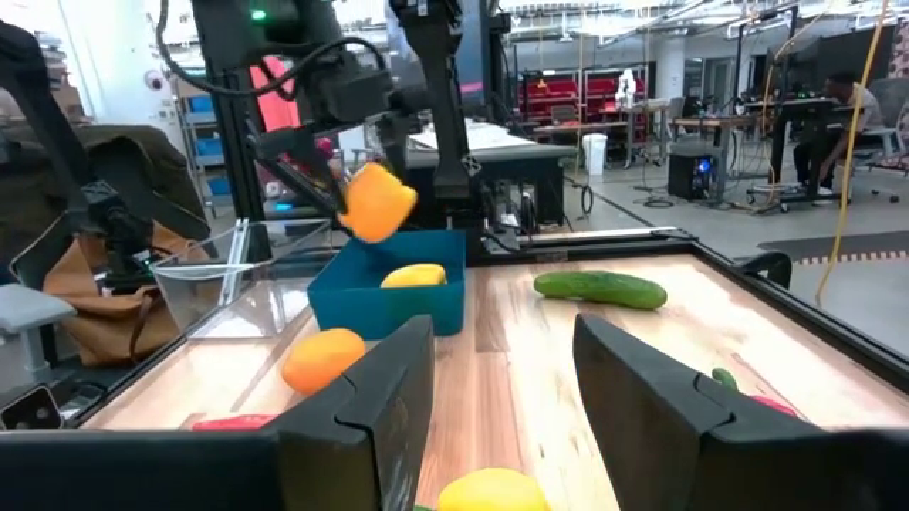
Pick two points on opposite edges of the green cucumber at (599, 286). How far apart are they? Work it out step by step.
Physical span ≈ 16.4 cm
Edges: (536, 279), (667, 295)
Span in pixels = √((667 - 536)² + (295 - 279)²) = 132 px
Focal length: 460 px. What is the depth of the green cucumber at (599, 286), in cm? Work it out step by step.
Depth = focal length × physical span / span in pixels = 460 × 16.4 / 132 = 57.2 cm
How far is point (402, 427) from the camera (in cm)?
7.6
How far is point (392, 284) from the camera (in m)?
0.546
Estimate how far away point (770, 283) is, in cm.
58.6
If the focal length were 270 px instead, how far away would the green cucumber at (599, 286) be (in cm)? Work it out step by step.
Depth = focal length × physical span / span in pixels = 270 × 16.4 / 132 = 33.5 cm
